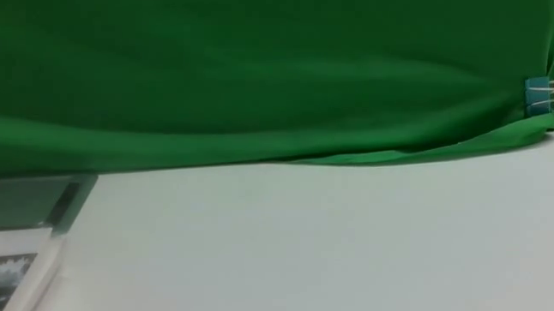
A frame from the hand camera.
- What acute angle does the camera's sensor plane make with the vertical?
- ~23 degrees
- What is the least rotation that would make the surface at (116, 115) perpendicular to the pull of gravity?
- ~89 degrees
